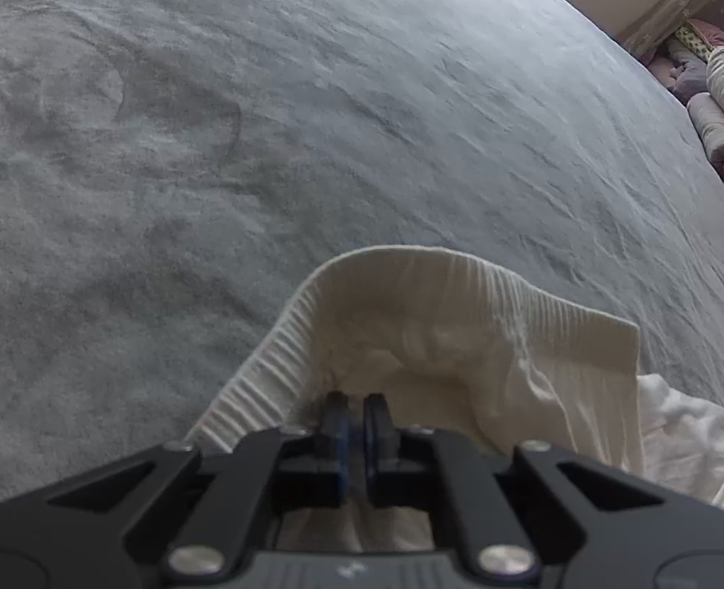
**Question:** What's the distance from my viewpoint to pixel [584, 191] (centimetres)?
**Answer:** Approximately 39.6 centimetres

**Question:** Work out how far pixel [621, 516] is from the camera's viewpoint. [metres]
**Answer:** Approximately 0.066 metres

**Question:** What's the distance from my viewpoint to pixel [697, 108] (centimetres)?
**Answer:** Approximately 122.9 centimetres

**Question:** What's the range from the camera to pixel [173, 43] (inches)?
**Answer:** Approximately 9.0 inches

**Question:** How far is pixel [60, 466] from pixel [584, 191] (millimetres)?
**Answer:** Approximately 402 millimetres

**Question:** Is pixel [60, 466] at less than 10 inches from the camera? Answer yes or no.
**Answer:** Yes

